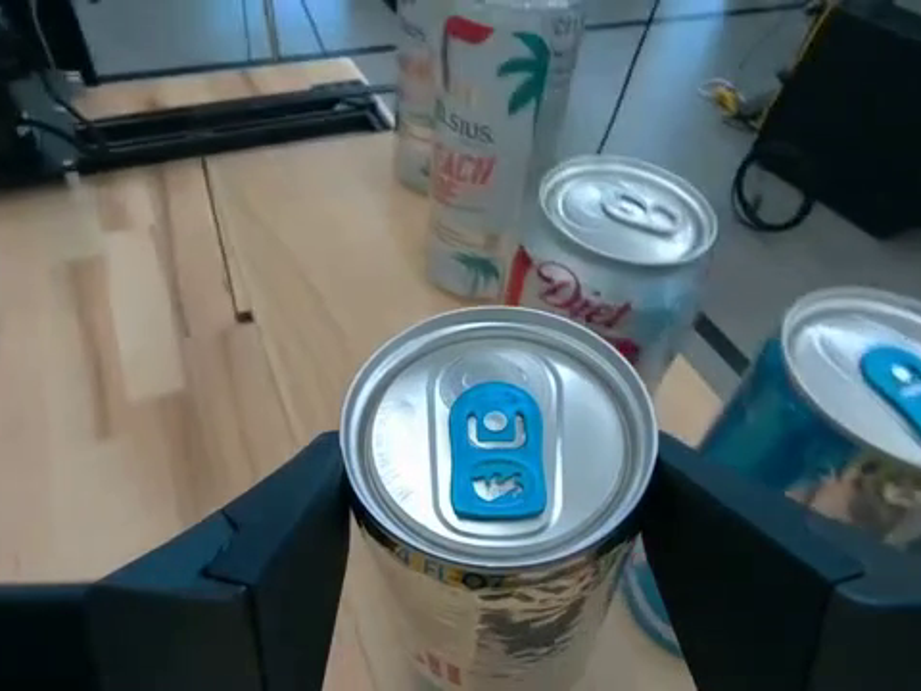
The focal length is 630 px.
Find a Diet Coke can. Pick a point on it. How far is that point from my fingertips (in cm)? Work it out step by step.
Where the fingertips would meet: pixel (503, 456), depth: about 10.9 cm
Diet Coke can: pixel (620, 238), depth: about 18.4 cm
Ahead = object depth - fingertip depth = 18.4 - 10.9 = 7.5 cm
Right of the fingertips: about 4.2 cm
Down from the fingertips: about -5.1 cm
Distance = sqrt(ahead^2 + right^2 + down^2) = sqrt(7.5^2 + 4.2^2 + (-5.1)^2) = 10.0 cm
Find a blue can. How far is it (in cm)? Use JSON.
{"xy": [879, 411], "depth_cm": 13.2}
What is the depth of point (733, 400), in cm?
16.4
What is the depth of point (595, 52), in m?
3.00
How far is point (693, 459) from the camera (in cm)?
9.3
